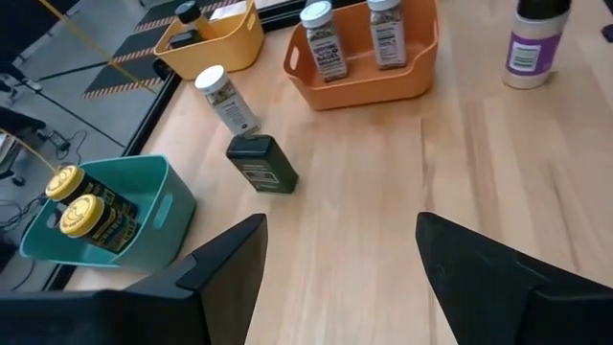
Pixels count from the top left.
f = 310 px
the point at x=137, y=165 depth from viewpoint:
43 cm
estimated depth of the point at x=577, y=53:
37 cm
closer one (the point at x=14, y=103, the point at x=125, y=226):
the point at x=125, y=226
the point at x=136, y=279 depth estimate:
41 cm
